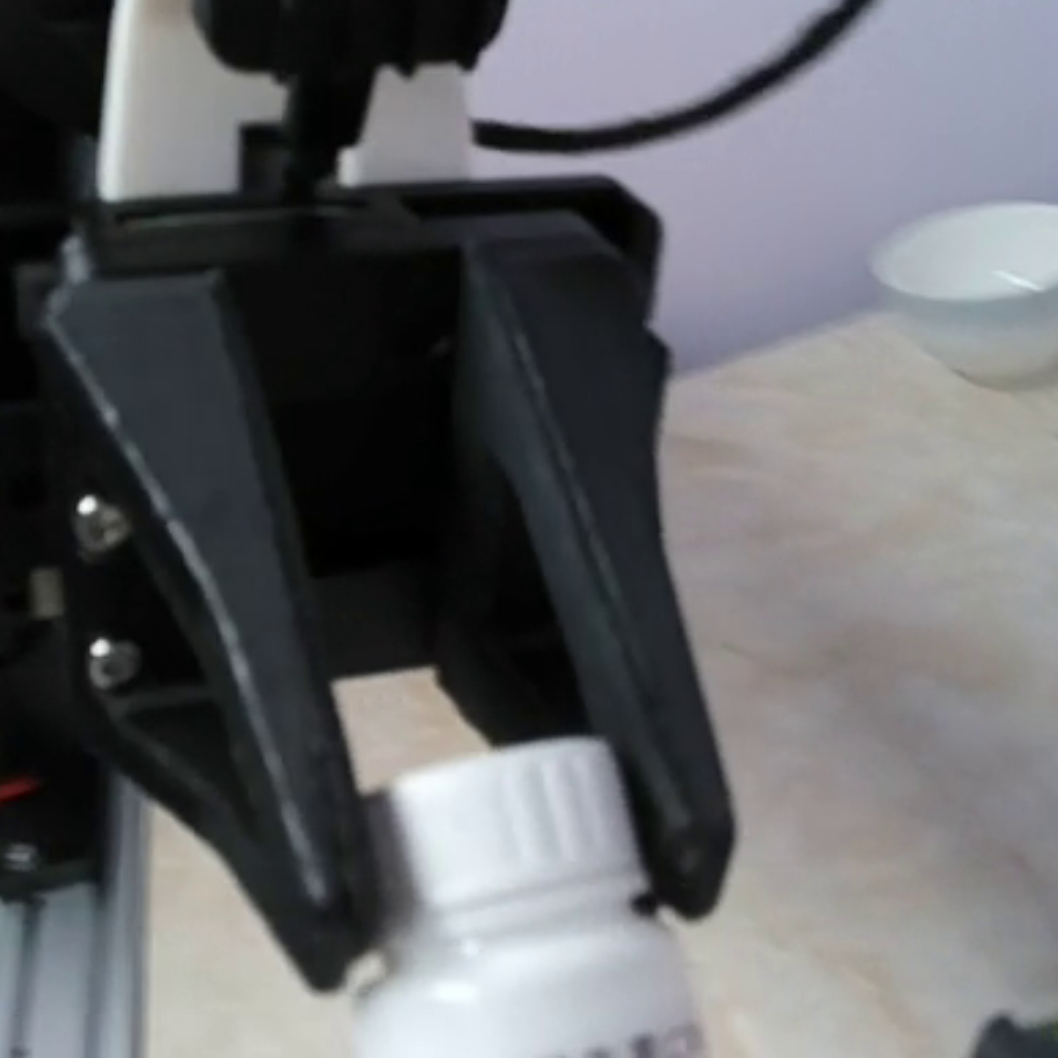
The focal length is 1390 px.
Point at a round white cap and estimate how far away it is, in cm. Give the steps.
Location: (507, 824)
Edges: (374, 838), (627, 815)
Size in pixels = √((627 - 374)² + (838 - 815)²) = 254 px
Actual size ≈ 2.3 cm
Depth = focal length × actual size / size in pixels = 1390 × 2.3 / 254 = 12.6 cm
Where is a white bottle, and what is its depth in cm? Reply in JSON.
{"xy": [518, 950], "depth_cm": 11.2}
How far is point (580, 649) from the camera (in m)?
0.139
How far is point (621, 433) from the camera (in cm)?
15.0
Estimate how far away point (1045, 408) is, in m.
0.641
